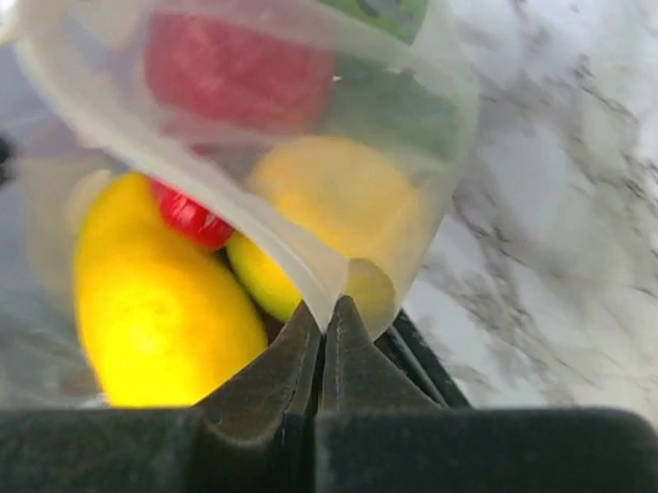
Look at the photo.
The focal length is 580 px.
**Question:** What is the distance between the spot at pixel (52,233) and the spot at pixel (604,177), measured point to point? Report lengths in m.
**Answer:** 0.30

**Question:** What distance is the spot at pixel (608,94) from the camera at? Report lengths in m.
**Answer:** 0.33

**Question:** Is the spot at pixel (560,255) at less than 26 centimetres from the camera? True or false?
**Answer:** False

